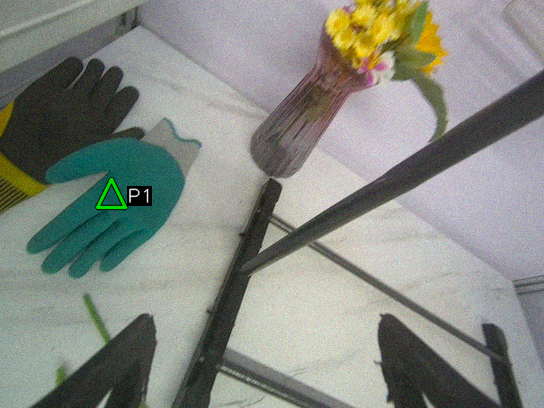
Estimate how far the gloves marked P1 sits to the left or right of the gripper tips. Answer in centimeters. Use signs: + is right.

-18.1

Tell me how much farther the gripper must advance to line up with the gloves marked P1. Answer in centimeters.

18.0

